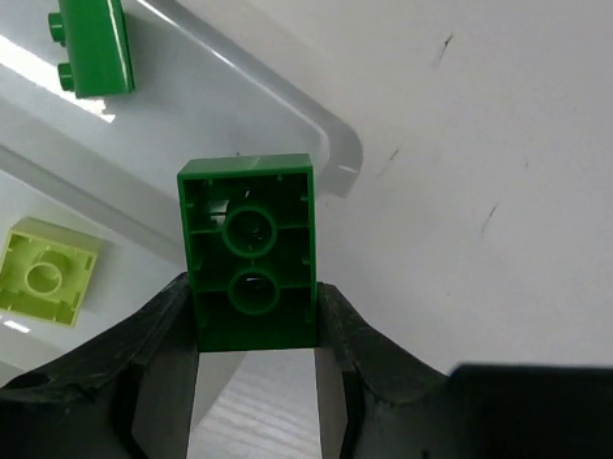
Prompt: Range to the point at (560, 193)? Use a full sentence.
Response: Measured from the camera, the point at (560, 193) is 27.4 centimetres away.

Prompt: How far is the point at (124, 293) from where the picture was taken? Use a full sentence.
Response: In camera coordinates, the point at (124, 293) has a depth of 21.5 centimetres.

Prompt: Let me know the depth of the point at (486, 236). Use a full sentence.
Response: The distance from the camera to the point at (486, 236) is 26.7 centimetres.

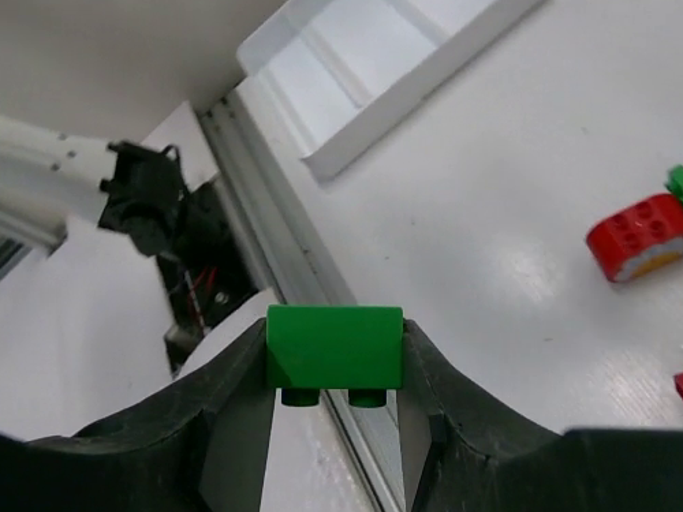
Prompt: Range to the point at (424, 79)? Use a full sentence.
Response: Measured from the camera, the point at (424, 79) is 52.1 centimetres away.

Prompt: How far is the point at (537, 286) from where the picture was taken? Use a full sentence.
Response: In camera coordinates, the point at (537, 286) has a depth of 39.3 centimetres.

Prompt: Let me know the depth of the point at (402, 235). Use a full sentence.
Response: The distance from the camera to the point at (402, 235) is 48.3 centimetres.

